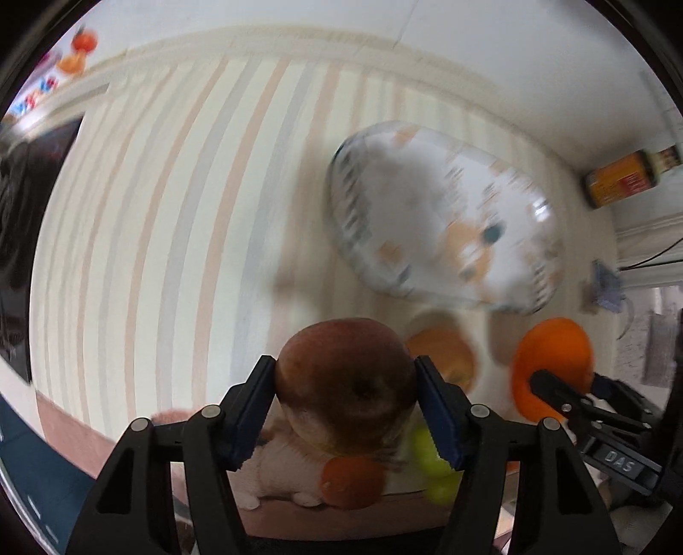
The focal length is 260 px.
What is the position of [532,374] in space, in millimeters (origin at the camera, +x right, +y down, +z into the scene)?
(125, 56, 134)

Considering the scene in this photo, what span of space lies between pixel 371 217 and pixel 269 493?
0.308m

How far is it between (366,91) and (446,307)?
280mm

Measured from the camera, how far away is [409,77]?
24.9 centimetres

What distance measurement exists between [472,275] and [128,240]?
37.1cm

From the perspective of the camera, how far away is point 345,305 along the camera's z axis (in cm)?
23.9

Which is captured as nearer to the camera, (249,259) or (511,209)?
(249,259)

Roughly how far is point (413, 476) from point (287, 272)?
26.3 centimetres

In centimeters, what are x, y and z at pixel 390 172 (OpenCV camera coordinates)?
(4.8, -12.0, 24.5)

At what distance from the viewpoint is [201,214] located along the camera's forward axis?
8.78 inches

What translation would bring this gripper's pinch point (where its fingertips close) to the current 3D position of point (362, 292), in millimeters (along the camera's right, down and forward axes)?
(18, -32, 112)

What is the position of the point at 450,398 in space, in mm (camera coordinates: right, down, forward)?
(38, 38, 81)

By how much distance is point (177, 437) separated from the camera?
62mm

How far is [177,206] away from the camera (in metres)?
0.219

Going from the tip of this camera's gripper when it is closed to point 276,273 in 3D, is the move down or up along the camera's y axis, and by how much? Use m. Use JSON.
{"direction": "up", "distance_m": 0.049}

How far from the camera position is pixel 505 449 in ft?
0.173

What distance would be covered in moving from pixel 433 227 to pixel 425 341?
0.122 metres

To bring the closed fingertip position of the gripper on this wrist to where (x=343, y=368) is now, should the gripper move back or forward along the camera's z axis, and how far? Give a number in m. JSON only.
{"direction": "back", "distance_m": 0.035}

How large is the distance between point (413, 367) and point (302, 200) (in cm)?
19.0

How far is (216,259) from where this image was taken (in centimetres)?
22.3

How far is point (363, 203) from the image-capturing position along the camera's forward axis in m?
0.240

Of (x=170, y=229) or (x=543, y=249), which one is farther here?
(x=543, y=249)

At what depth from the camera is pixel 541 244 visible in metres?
0.262

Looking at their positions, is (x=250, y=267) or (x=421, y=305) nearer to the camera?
(x=250, y=267)

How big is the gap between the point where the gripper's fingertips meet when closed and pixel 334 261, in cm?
12.5
